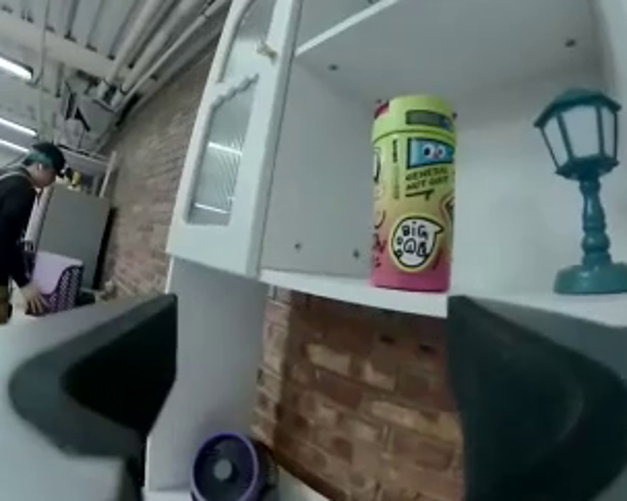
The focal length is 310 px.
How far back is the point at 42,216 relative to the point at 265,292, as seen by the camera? 1.231 metres.
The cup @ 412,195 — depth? 0.255 metres.
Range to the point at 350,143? 0.492 metres.
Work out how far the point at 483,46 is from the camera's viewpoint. 0.322 metres.
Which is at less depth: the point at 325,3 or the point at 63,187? The point at 325,3.
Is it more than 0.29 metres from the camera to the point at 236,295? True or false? True.
